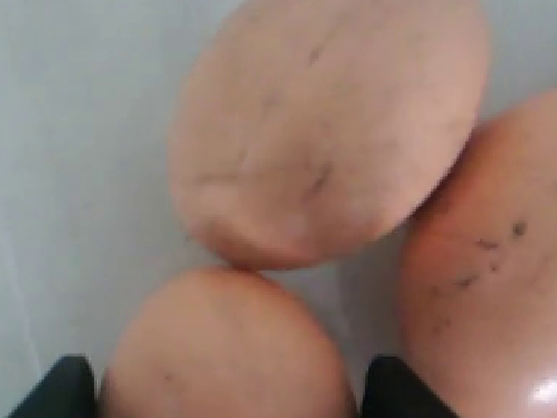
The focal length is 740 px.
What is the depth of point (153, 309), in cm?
10.7
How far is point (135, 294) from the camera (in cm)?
14.7
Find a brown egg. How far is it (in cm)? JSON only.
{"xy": [330, 100], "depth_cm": 9.6}
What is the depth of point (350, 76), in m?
0.10
